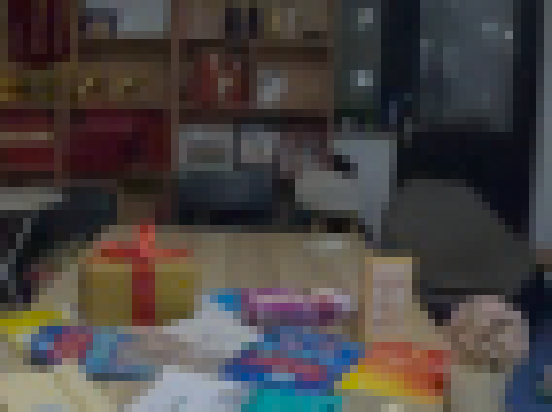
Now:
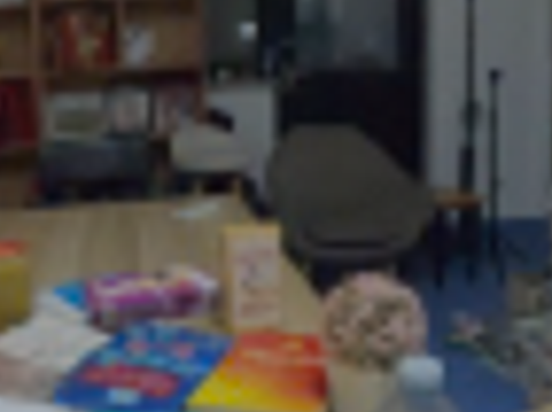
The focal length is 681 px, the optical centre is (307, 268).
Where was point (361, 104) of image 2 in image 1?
[473, 163]
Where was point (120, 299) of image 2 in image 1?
[271, 306]
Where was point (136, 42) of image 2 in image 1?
[268, 84]
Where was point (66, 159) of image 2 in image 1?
[201, 186]
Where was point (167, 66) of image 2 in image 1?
[296, 109]
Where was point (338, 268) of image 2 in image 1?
[450, 303]
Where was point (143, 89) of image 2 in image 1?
[273, 129]
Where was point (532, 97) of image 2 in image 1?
out of view
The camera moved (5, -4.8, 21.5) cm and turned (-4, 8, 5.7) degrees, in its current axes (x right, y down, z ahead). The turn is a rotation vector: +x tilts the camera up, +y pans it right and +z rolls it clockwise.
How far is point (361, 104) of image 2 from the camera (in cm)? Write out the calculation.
Match in image 1: (473, 163)
Lens distortion: small
Corrected for the turn = (473, 163) rotated by (4, -8, -5.7) degrees = (363, 105)
Parallax in x = 363 - 361 = 2 px, too small to triangulate
Estimated depth: about 372.2 cm
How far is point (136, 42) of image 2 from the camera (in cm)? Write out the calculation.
Match in image 1: (268, 84)
Lens distortion: too large to triangulate
Estimated depth: about 312.9 cm
